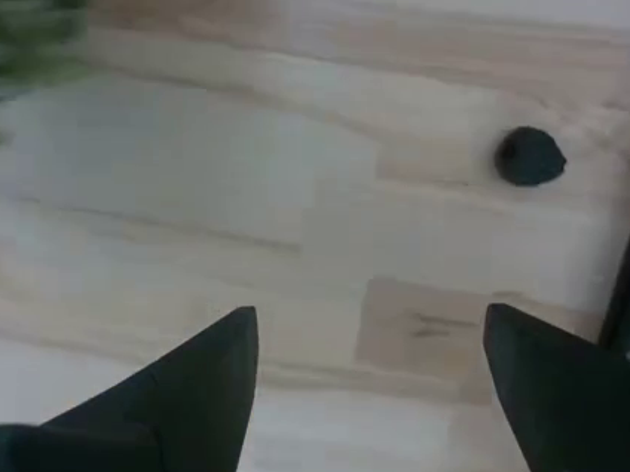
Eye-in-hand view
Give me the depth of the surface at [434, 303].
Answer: 211 mm.
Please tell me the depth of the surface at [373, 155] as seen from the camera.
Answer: 199 mm.
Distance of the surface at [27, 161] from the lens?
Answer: 213 mm.
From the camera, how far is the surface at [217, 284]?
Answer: 217 mm.
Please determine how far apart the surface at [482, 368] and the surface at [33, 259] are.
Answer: 211 mm.
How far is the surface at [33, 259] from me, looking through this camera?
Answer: 222 mm.
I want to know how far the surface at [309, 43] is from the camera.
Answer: 192 mm.
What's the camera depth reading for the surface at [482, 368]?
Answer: 215 mm.
